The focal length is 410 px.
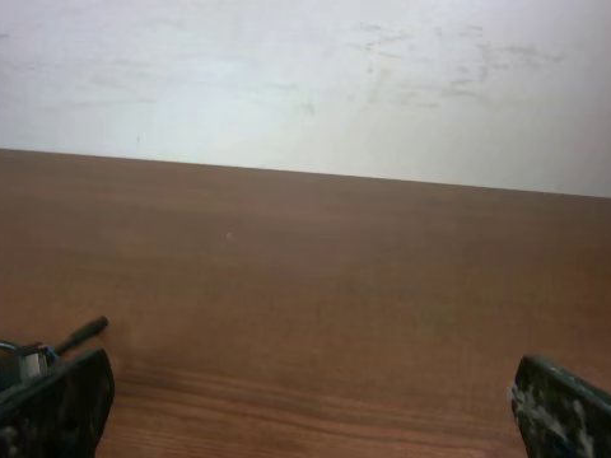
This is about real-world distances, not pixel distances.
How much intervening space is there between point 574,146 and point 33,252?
2.233 ft

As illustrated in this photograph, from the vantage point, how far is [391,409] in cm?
28.1

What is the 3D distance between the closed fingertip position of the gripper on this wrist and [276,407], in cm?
20.6

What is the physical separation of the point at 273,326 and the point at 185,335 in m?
0.071

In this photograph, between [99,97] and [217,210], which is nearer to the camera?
[217,210]

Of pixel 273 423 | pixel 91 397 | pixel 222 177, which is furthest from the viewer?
pixel 222 177

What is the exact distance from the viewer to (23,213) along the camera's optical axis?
505 mm

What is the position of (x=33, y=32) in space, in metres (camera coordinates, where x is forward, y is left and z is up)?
(0.584, 0.382, 0.277)

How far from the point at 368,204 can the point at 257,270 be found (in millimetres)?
200

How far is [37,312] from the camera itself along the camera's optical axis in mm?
356

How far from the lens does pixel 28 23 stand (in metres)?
0.579

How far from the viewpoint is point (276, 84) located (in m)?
0.573

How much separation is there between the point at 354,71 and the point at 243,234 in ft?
0.877

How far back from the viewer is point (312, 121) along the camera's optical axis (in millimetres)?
591

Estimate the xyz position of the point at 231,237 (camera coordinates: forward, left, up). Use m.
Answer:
(0.469, 0.084, -0.009)

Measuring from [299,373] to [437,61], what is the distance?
0.431 m

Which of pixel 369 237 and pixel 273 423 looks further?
pixel 369 237

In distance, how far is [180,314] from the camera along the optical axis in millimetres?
357

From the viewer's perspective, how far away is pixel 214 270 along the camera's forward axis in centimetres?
41.3

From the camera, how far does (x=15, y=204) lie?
523 mm

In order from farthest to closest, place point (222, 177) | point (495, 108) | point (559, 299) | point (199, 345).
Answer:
point (222, 177) > point (495, 108) > point (559, 299) > point (199, 345)

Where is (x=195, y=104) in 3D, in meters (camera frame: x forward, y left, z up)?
(0.603, 0.160, 0.181)

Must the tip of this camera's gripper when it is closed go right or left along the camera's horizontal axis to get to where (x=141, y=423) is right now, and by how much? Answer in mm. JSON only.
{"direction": "left", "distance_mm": 108}

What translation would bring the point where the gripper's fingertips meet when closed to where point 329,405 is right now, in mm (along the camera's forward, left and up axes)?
(188, -14, -86)

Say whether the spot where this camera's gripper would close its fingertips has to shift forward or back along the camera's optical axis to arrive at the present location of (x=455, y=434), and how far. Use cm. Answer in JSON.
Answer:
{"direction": "forward", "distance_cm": 17.0}

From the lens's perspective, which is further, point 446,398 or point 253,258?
point 253,258

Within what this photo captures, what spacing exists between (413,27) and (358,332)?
39.2 cm
